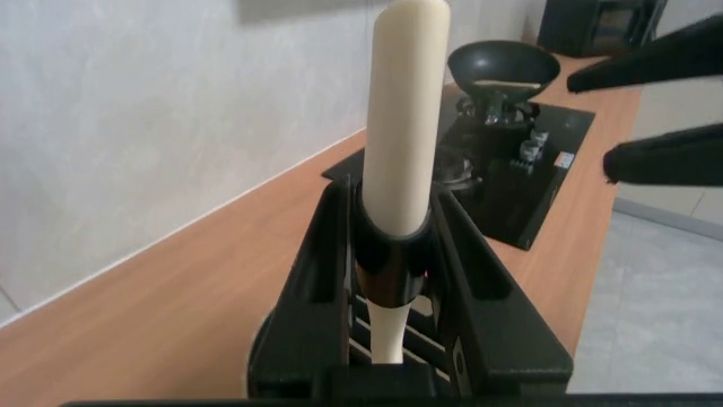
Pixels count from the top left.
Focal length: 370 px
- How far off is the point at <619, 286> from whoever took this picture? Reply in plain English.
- Along the camera's viewing axis, the point at <619, 286> is 139.7 cm out.
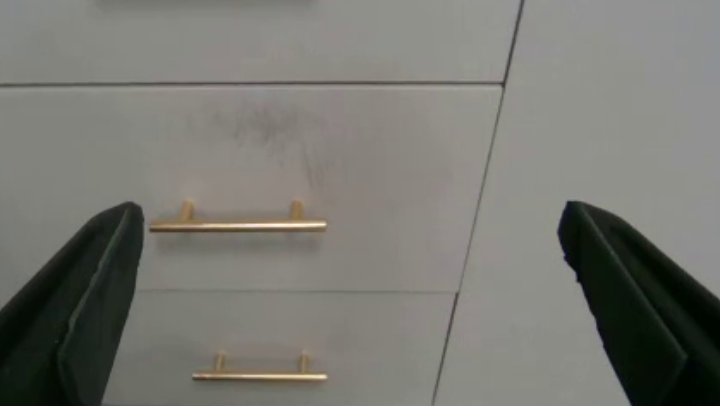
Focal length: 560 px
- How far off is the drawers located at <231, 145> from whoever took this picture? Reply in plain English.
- Along the camera's viewing axis, the drawers located at <231, 145> is 44.0 cm out.
